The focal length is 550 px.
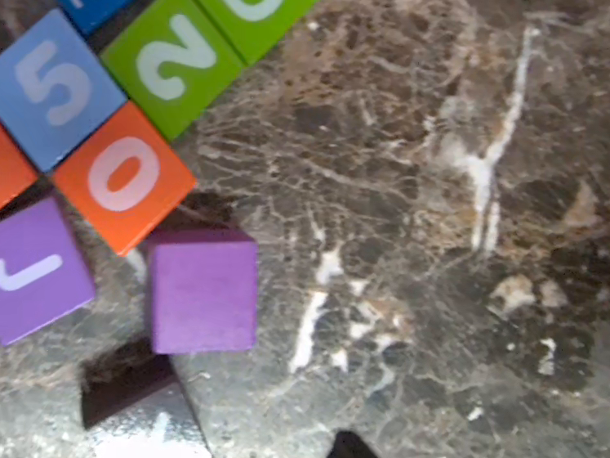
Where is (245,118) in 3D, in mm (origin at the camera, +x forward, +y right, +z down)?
(169, -19, -32)

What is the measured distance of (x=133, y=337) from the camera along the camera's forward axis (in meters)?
0.168

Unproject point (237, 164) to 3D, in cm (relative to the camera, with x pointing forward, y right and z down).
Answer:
(17.1, -2.1, -1.9)

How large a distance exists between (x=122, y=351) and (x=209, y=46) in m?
0.090

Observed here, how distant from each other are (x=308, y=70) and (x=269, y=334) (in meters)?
0.079

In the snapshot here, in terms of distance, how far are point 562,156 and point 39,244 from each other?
17.5 centimetres

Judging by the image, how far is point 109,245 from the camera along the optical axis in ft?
0.523

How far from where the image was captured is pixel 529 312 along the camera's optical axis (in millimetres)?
223

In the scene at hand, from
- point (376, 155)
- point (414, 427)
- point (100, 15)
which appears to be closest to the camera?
point (100, 15)

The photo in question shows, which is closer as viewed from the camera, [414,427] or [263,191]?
[263,191]

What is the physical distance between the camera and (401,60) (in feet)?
0.612

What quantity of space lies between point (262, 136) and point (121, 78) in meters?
0.050

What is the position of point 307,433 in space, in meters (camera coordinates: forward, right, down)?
(0.198, -0.002, 0.062)

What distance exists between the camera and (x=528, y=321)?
224 millimetres

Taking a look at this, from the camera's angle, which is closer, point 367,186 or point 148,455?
point 148,455

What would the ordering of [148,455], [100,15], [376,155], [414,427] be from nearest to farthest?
[100,15] < [148,455] < [376,155] < [414,427]

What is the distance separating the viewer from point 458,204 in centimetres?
20.5

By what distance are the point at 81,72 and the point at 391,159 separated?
4.08 inches

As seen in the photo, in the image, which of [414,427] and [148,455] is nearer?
[148,455]

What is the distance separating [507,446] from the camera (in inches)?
9.07

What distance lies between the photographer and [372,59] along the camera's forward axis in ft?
0.599

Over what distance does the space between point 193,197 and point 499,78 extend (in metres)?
0.108

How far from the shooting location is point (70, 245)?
0.459 ft
